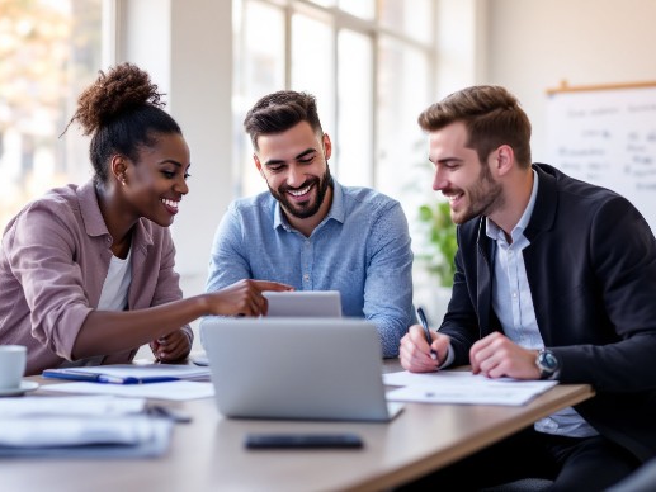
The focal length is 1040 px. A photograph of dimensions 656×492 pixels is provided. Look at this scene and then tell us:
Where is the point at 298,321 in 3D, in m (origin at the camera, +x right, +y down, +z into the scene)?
(-0.04, 0.11, 1.54)

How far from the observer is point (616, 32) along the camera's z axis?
6.45m

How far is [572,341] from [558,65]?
471cm

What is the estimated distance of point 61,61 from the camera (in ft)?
13.3

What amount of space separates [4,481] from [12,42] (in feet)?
9.72

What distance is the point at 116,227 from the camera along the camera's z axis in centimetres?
249

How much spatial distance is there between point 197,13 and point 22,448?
3.20 meters

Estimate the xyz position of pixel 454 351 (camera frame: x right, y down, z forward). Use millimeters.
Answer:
(272, 227, 2244)

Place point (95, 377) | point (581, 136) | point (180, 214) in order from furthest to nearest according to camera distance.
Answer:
1. point (581, 136)
2. point (180, 214)
3. point (95, 377)

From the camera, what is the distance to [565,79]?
6.58 metres

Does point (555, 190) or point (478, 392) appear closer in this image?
point (478, 392)

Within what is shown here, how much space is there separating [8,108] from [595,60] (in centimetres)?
396

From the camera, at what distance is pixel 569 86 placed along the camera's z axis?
21.4 feet

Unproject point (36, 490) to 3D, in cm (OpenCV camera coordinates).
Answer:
(-32, 26, 112)

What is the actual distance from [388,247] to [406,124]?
4206mm

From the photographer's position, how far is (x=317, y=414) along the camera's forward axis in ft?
5.14

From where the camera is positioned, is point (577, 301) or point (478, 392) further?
point (577, 301)

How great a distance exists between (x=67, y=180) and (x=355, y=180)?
2.49 metres

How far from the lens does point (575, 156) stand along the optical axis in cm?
639

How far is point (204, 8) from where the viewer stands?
4.27 meters

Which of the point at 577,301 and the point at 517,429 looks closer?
the point at 517,429

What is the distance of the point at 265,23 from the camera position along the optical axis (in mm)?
5266

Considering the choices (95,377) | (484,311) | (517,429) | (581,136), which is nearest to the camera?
(517,429)
